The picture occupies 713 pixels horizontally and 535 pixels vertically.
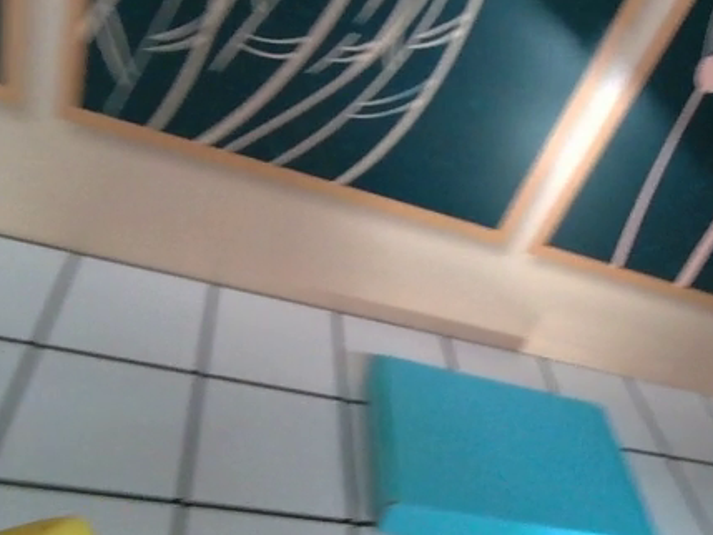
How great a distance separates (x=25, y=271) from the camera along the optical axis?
466 millimetres

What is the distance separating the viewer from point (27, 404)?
0.382 m

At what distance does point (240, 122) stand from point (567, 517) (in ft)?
1.105

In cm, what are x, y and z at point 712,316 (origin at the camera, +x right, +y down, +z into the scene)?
(33.1, 4.5, 58.2)

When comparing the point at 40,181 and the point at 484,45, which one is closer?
the point at 484,45

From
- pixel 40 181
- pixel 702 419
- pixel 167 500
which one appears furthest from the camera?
pixel 702 419

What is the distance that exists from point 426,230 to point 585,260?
0.141 metres

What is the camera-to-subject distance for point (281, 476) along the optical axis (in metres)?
0.399

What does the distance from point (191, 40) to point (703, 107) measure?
1.163 ft

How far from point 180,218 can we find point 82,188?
6.6 centimetres

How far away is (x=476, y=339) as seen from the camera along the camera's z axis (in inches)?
22.70

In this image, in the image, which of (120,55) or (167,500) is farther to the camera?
(120,55)

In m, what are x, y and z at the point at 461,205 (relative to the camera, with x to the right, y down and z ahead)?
(0.080, -0.047, 0.498)

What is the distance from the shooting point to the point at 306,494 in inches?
15.49

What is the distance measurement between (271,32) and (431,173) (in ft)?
0.474

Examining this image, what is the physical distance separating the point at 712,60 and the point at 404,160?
0.224 metres

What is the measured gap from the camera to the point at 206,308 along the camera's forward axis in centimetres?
49.8

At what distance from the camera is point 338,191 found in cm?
48.5

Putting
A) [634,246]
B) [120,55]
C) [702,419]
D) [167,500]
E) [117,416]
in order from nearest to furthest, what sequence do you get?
[167,500] → [117,416] → [120,55] → [634,246] → [702,419]

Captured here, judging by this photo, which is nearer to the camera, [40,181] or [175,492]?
[175,492]

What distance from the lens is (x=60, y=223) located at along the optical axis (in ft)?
1.592

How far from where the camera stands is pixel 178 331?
469mm

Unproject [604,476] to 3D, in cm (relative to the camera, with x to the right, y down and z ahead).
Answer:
(17.8, 15.0, 44.9)
